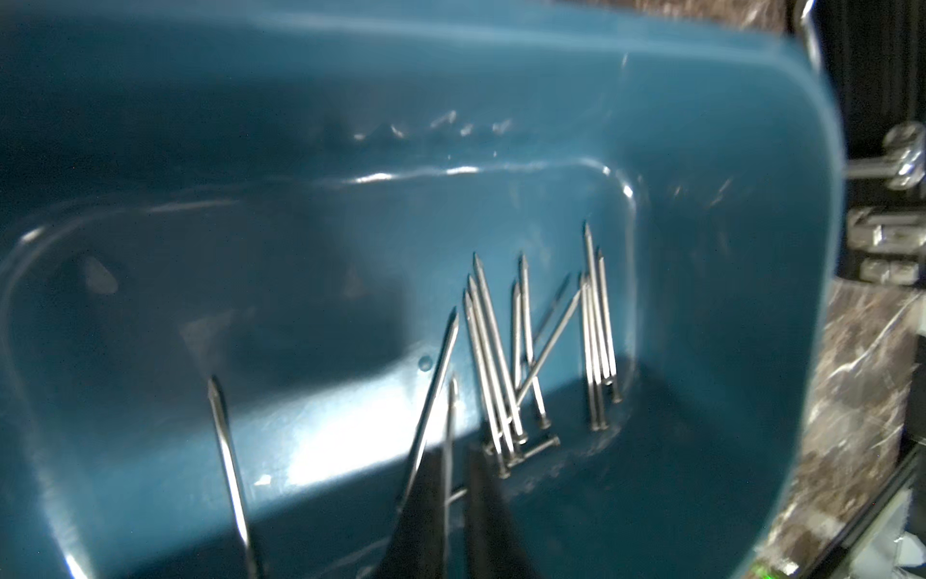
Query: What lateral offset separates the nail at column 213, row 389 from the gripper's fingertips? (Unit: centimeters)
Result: Left 7.2 cm
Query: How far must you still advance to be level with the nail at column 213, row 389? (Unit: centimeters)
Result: 1.1 cm
